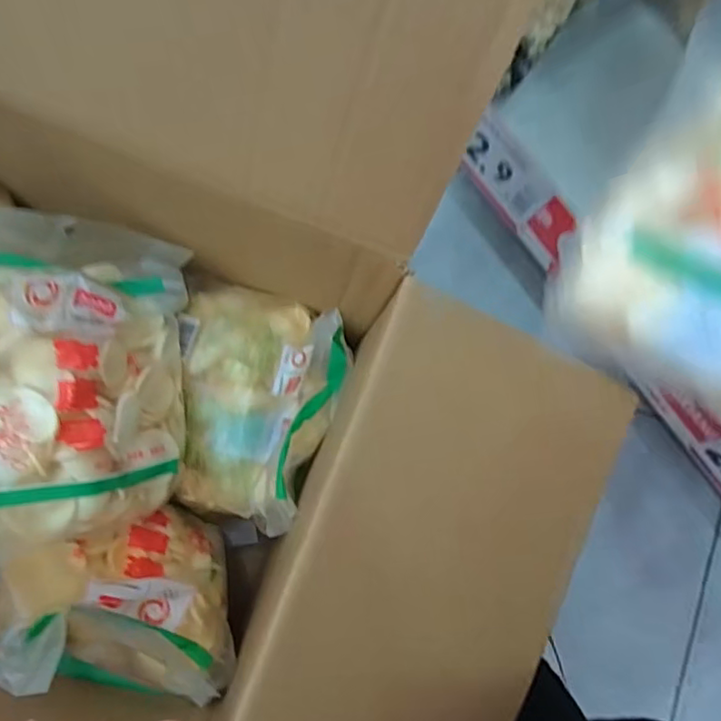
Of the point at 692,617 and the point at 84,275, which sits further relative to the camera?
the point at 692,617

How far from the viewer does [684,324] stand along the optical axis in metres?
0.310

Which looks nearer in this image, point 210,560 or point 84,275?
point 84,275

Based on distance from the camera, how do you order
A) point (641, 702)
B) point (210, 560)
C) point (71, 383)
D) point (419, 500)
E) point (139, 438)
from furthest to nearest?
1. point (641, 702)
2. point (210, 560)
3. point (139, 438)
4. point (71, 383)
5. point (419, 500)

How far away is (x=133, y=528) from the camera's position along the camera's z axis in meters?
0.442

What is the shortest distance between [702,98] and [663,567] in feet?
1.624

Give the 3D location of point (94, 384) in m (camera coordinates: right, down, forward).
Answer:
(-0.182, 0.016, 0.396)

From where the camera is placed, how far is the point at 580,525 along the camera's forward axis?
33.7 centimetres

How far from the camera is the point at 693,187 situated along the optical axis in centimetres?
32.2

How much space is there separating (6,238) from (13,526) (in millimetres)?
189

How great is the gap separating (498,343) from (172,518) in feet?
1.011

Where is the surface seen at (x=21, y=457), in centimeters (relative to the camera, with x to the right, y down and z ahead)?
(-21.4, 6.0, 35.6)

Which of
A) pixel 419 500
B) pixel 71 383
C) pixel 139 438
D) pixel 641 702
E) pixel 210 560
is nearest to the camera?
pixel 419 500

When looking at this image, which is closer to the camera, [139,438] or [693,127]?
[693,127]

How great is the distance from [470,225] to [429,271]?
6.3 cm

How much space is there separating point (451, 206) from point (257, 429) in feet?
1.129

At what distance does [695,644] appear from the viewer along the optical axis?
0.656 meters

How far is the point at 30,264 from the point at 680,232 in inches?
14.94

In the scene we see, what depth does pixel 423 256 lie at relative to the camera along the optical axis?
2.171 feet

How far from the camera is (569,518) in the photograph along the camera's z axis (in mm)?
335

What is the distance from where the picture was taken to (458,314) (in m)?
0.315

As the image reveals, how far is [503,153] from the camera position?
0.585m

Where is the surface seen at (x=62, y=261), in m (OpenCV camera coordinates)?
(-0.204, -0.068, 0.401)
